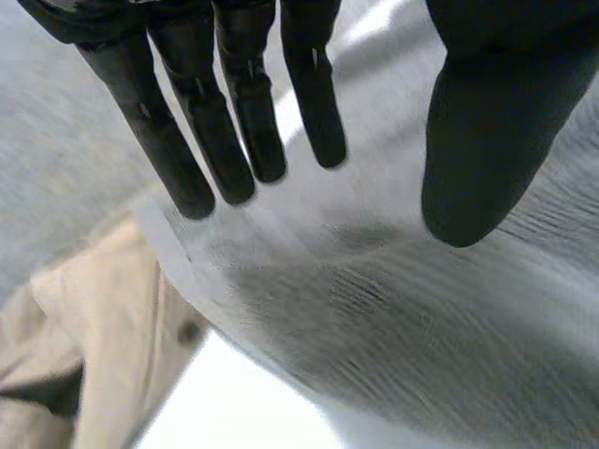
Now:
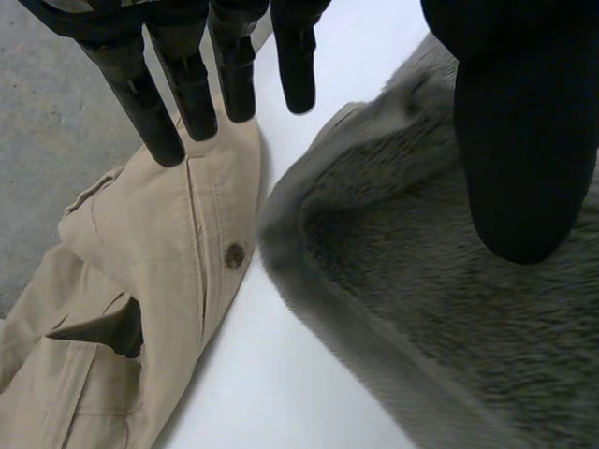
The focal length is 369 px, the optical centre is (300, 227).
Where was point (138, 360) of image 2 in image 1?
[79, 420]
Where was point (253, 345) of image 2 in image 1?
[185, 426]
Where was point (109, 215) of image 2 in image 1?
[78, 280]
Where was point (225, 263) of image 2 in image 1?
[176, 338]
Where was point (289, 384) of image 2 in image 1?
out of view
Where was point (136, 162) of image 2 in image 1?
[115, 235]
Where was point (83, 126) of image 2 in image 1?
[85, 169]
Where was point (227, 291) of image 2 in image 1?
[174, 365]
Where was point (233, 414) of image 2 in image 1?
out of view
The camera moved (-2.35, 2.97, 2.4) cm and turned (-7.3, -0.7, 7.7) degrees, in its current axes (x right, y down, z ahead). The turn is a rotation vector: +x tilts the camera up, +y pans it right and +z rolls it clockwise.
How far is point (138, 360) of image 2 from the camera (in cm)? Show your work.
Same point in image 1: (79, 420)
Lens distortion: small
Corrected for the turn = (79, 420) rotated by (7.3, 0.7, -7.7) degrees = (121, 388)
Disparity in y = 388 - 360 = 28 px
Pixels from centre = 388 - 227 = 161 px
Depth = (focal length * move down - pixels from centre * move ahead) / disparity = (369 * 2.97 - 161 * 2.4) / 28 = (1095.93 - 386.4) / 28 = 709.53 / 28 = 25.3 cm
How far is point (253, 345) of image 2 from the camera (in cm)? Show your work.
Same point in image 1: (185, 426)
Lens distortion: small
Corrected for the turn = (185, 426) rotated by (7.3, 0.7, -7.7) degrees = (219, 381)
Disparity in y = 381 - 345 = 36 px
Pixels from centre = 381 - 227 = 154 px
Depth = (focal length * move down - pixels from centre * move ahead) / disparity = (369 * 2.97 - 154 * 2.4) / 36 = (1095.93 - 369.6) / 36 = 726.33 / 36 = 20.2 cm
